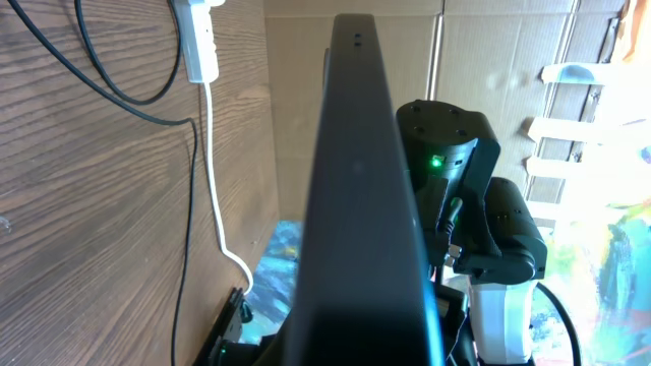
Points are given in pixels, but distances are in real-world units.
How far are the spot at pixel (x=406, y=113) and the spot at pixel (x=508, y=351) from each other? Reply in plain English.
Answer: The Euclidean distance from the spot at pixel (x=406, y=113) to the spot at pixel (x=508, y=351) measures 29.9 centimetres.
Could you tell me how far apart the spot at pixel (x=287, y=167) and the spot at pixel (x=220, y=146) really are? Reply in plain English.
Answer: A straight line from the spot at pixel (x=287, y=167) to the spot at pixel (x=220, y=146) would be 41.7 centimetres long.
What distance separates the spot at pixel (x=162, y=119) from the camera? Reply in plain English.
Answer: The image puts the spot at pixel (x=162, y=119) at a depth of 42.2 centimetres.
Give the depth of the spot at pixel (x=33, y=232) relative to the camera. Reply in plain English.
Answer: Judging by eye, the spot at pixel (x=33, y=232) is 25.6 centimetres from the camera.
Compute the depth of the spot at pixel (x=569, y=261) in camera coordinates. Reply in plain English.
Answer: The depth of the spot at pixel (x=569, y=261) is 105.3 centimetres.
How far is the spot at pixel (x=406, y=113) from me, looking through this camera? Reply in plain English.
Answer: The depth of the spot at pixel (x=406, y=113) is 23.3 centimetres.
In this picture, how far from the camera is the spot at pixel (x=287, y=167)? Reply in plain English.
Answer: The z-distance from the camera to the spot at pixel (x=287, y=167) is 101.4 centimetres.
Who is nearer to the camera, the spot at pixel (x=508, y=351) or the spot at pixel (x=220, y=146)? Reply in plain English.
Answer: Out of the spot at pixel (x=508, y=351) and the spot at pixel (x=220, y=146), closest to the camera is the spot at pixel (x=508, y=351).
